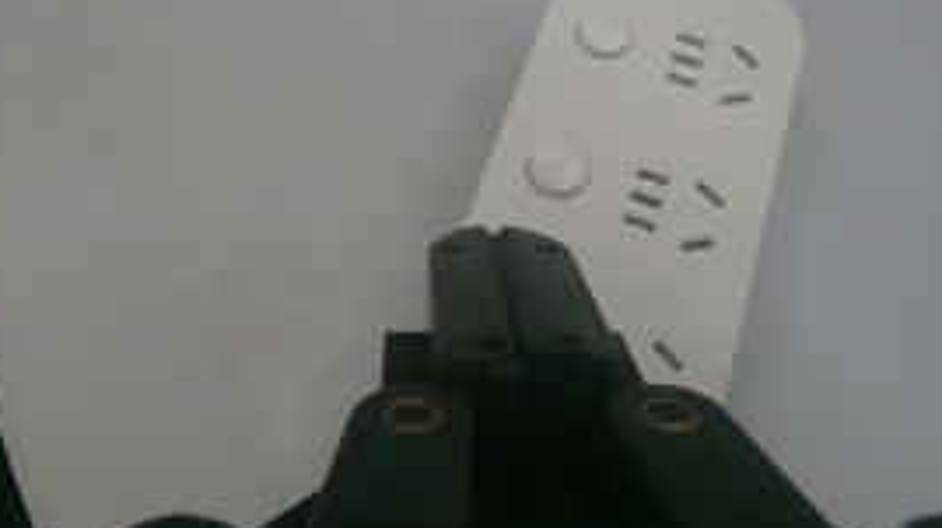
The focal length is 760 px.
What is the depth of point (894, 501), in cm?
18.9
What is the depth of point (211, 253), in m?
0.209
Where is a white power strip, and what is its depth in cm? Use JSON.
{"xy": [642, 127], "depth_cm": 19.0}
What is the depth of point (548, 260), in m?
0.098
